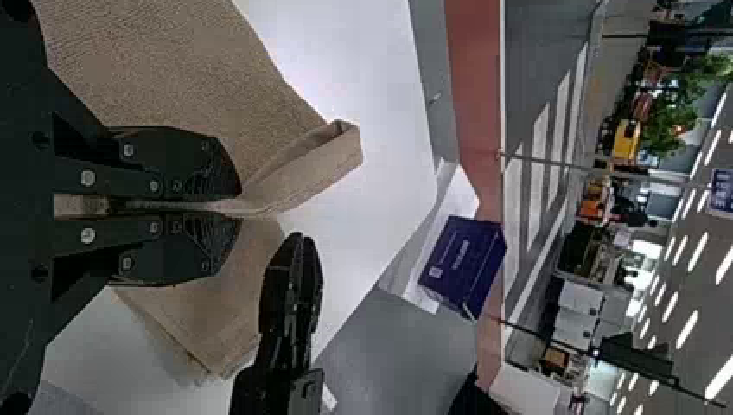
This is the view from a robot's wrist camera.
[INFO] pixel (377, 237) observed depth: 25.9 inches
[INFO] nearer item, pixel (370, 37) vs pixel (573, 263): pixel (370, 37)
[INFO] camera range to pixel (529, 47): 145.7 inches
